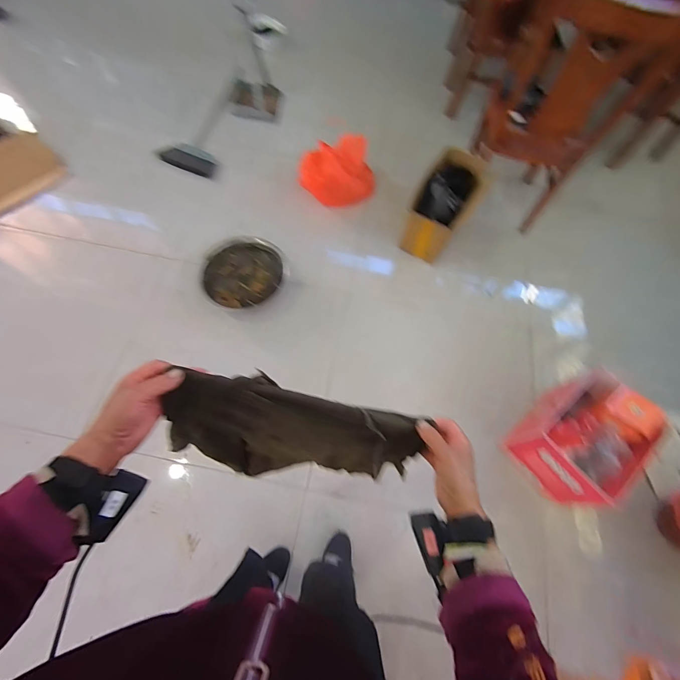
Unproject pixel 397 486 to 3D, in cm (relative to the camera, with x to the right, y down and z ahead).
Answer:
(19.6, 49.8, 116.3)

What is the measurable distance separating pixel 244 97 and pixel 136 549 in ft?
7.524

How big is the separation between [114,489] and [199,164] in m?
2.074

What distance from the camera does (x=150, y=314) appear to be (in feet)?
4.172

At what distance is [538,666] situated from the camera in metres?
0.296

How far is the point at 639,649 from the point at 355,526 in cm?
90.7

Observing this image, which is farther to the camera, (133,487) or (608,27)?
(608,27)

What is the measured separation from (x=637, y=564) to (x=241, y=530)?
1.351 meters

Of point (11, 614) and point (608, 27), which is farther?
point (608, 27)

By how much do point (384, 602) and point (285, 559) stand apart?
337mm

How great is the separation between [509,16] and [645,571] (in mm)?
2644

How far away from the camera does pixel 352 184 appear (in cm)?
167.7

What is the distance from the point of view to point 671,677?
3.039ft

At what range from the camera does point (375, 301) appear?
1544 millimetres

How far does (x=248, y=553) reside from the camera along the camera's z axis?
1.488ft

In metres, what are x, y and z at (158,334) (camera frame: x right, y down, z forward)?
(-0.688, -0.022, 1.295)

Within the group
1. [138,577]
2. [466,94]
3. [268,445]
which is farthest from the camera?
[466,94]

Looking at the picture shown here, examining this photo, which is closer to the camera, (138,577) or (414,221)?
(138,577)

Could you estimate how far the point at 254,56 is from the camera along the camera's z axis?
78.58 inches

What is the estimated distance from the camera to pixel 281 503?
1.286m

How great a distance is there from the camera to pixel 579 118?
1273 millimetres

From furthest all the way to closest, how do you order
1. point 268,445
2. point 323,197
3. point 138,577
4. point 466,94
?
point 466,94, point 323,197, point 138,577, point 268,445

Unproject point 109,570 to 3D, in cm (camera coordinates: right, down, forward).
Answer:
(-69.6, 69.5, 102.9)
